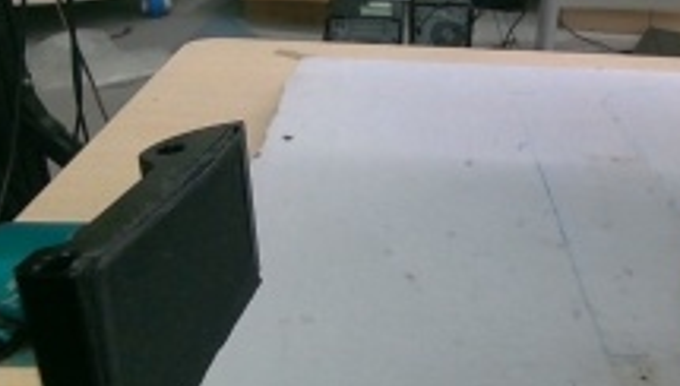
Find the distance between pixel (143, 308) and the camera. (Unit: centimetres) 7.2cm.
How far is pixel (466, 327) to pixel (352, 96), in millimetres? 216mm.
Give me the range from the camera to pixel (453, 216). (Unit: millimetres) 297mm.
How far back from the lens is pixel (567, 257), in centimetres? 26.8cm.
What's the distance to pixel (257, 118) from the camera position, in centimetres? 40.9cm.
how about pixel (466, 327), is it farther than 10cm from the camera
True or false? True.
